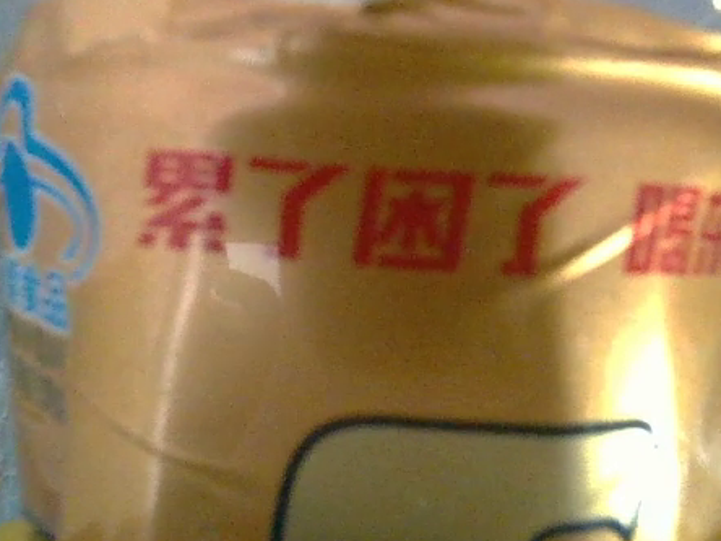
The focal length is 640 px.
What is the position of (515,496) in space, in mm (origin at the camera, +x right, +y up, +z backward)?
(12, -17, -47)

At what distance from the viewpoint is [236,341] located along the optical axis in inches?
1.89

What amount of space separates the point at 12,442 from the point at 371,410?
97mm

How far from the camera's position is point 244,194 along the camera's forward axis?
48mm

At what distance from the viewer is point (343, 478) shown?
0.046m

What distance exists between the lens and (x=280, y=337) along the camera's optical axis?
0.156 ft

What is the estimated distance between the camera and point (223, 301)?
48 millimetres

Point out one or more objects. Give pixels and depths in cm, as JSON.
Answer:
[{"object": "gold-label bottle", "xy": [395, 328], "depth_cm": 4.8}]

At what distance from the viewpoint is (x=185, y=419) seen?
48 mm

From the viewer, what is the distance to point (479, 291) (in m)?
0.048

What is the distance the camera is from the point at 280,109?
48 mm

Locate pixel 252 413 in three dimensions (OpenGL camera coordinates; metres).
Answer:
(-0.008, -0.011, -0.048)

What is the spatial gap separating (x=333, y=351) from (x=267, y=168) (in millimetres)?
15

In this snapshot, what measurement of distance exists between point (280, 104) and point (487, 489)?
33mm
